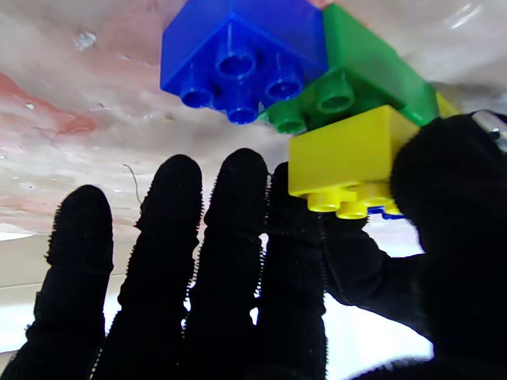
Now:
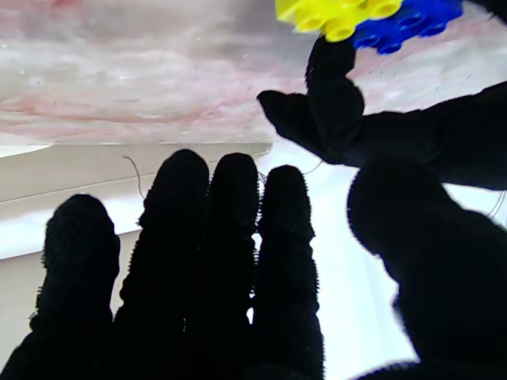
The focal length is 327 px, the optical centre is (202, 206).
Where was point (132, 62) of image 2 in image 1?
[129, 180]
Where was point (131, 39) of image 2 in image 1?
[132, 164]
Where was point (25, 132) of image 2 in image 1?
[7, 223]
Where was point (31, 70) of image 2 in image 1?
[25, 177]
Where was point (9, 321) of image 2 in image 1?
out of view
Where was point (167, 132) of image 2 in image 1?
hidden
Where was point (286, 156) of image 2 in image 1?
hidden
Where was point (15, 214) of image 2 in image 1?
out of view
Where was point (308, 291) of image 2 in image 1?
on the gripper
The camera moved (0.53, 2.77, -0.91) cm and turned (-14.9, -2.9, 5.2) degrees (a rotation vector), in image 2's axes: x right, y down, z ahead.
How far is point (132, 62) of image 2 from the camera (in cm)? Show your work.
Match in image 1: (129, 180)
Lens distortion: small
Corrected for the turn = (129, 180) rotated by (14.9, 2.9, -5.2) degrees = (137, 98)
Shift in y = 98 - 62 = 36 px
Pixels from centre = 98 - 206 = -108 px
Depth = (focal length * move down - pixels from centre * move ahead) / shift = (327 * 2.77 - (-108) * (-0.91)) / 36 = (905.79 - 98.28) / 36 = 807.51 / 36 = 22.4 cm
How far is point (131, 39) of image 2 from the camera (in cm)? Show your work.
Match in image 1: (132, 164)
Lens distortion: small
Corrected for the turn = (132, 164) rotated by (14.9, 2.9, -5.2) degrees = (137, 80)
Shift in y = 80 - 39 = 41 px
Pixels from centre = 80 - 206 = -126 px
Depth = (focal length * move down - pixels from centre * move ahead) / shift = (327 * 2.77 - (-126) * (-0.91)) / 41 = (905.79 - 114.66) / 41 = 791.13 / 41 = 19.3 cm
